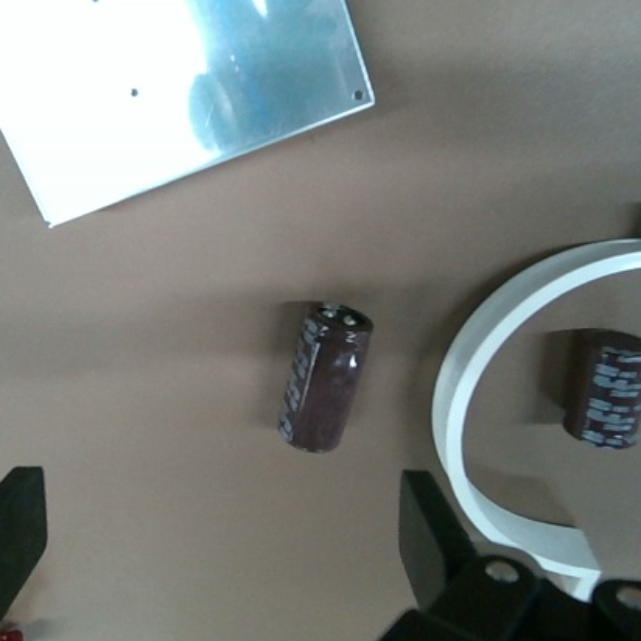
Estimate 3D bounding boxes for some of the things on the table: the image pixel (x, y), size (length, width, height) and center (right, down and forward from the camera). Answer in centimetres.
brown cylindrical capacitor: [333, 338]; [6.3, 2.9, 2.7]; [0.0, 2.3, 27.5] cm

